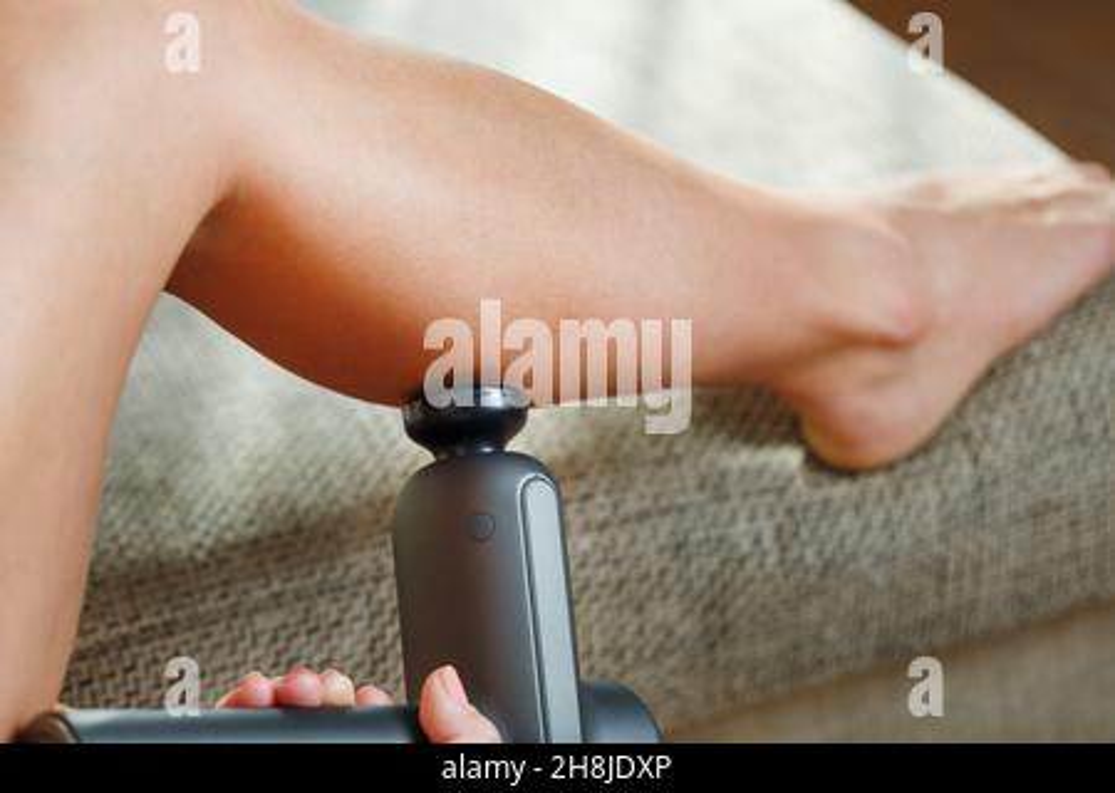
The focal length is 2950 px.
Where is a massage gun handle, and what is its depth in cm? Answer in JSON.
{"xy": [318, 727], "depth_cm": 91.7}
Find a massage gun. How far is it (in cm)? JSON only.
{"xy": [449, 605], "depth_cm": 100.2}
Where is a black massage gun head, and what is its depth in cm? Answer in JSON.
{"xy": [467, 420], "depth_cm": 102.9}
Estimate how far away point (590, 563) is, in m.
1.20
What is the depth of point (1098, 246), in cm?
129.1
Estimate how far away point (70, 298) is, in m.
0.93
